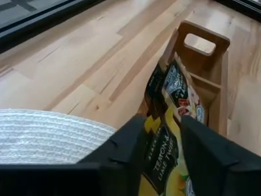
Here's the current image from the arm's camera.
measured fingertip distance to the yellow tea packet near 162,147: 3 centimeters
